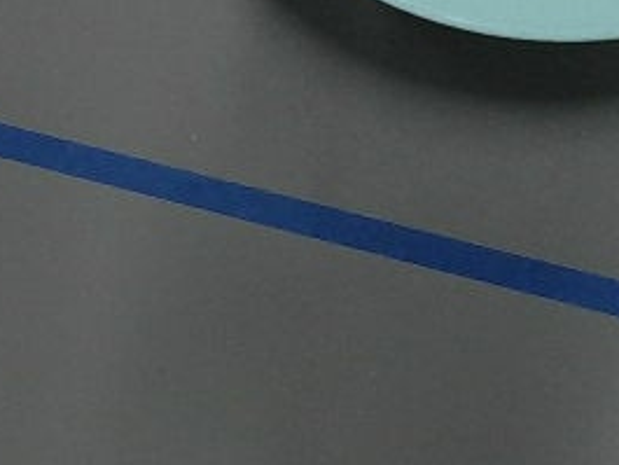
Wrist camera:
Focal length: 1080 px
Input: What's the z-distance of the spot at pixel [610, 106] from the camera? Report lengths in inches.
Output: 11.9
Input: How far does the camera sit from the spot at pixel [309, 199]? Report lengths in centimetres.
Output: 31.9
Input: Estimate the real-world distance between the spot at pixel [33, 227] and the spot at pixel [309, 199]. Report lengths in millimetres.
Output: 85
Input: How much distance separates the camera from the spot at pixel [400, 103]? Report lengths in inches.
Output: 12.3
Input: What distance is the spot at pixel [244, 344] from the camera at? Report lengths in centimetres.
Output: 32.4
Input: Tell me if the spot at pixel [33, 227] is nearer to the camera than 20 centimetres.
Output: nope
